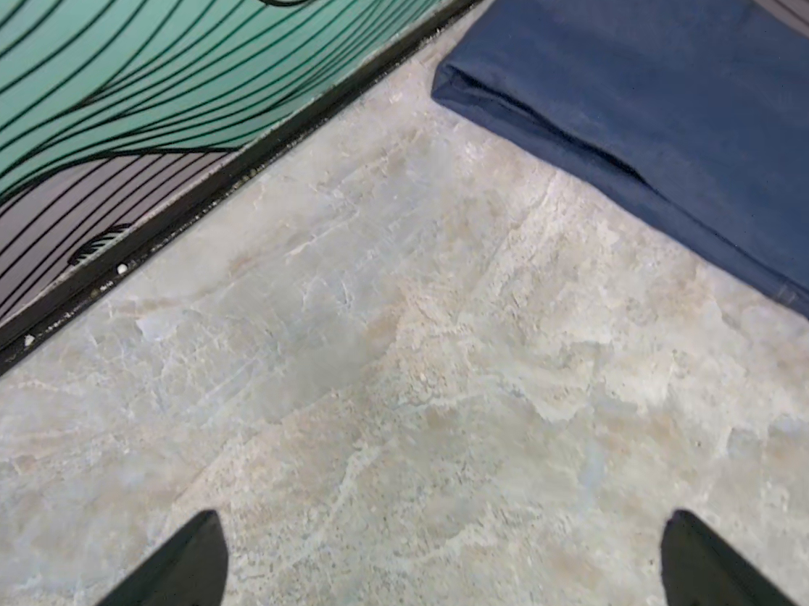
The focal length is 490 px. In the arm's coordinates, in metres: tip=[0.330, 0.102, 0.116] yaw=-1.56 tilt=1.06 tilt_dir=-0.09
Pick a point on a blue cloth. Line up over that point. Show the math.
Blue cloth: at (783, 157)
Where the gripper would land: (386, 567)
Error right in the image ≈ 0.249 m
Error up in the image ≈ 0.214 m
Image right, in the arm's axes = (cos(yaw), sin(yaw)) = (cos(-1.56), sin(-1.56)) = (0.011, -1.000)
Image up, in the arm's axes = (-sin(yaw), cos(yaw)) = (1.000, 0.011)
Move = error right · image right + error up · image up = 0.249 · (0.011, -1.000) + 0.214 · (1.000, 0.011) = (0.217, -0.247) m
Target = tip + move = (0.330, 0.102) + (0.217, -0.247) = (0.547, -0.145) m
Distance to move = √(0.217² + (-0.247)²) = 0.329 m
Lined up before moving (within 0.02 m)? 0.329 ≥ 0.02, so no
